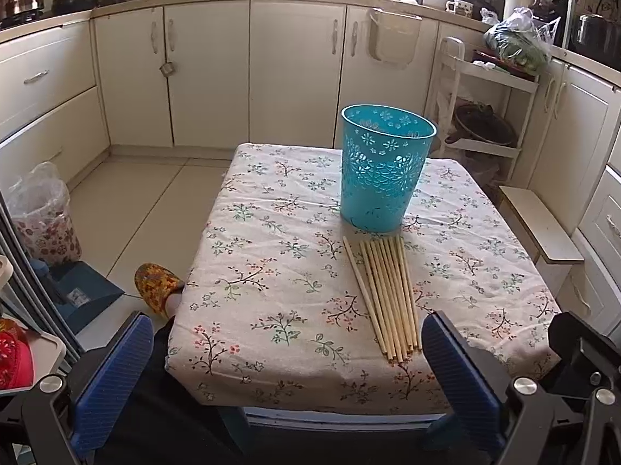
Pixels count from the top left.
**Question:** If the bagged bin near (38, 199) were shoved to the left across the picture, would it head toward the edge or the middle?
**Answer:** the edge

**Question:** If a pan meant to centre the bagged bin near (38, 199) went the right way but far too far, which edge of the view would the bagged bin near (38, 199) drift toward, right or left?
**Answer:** right

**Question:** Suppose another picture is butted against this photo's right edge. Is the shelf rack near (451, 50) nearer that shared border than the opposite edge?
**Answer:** yes

